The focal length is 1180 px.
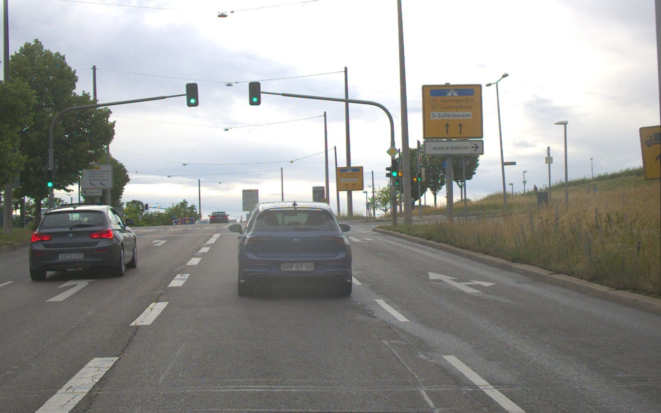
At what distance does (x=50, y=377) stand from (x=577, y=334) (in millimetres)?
5707

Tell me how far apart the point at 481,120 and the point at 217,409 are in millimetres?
31496

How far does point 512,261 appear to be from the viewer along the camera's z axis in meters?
24.4

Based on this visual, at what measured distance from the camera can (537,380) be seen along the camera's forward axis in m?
10.00

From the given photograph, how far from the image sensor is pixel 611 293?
1734 centimetres

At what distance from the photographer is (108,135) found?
199 feet

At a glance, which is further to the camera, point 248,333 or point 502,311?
point 502,311

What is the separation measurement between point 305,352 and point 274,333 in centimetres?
205

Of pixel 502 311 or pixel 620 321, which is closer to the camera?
pixel 620 321

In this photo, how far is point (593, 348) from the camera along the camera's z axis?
1188 centimetres

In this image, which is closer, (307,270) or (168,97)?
(307,270)

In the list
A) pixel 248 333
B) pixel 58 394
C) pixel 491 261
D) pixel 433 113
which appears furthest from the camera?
pixel 433 113

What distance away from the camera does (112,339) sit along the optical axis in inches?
506

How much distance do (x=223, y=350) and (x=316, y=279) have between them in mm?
5096

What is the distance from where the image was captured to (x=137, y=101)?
53362mm

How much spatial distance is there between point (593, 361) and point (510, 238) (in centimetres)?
1633

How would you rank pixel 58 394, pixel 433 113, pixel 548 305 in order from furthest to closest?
pixel 433 113
pixel 548 305
pixel 58 394

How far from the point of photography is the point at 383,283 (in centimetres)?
2048

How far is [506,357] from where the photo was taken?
11.4 meters

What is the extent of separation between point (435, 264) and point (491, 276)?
3796 mm

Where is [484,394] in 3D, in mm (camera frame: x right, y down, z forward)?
(1228, 1497, 9257)

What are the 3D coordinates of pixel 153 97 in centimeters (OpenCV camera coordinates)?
(-792, -474, 5354)

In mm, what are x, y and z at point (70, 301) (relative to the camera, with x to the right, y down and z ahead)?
(-3931, 1504, 17984)
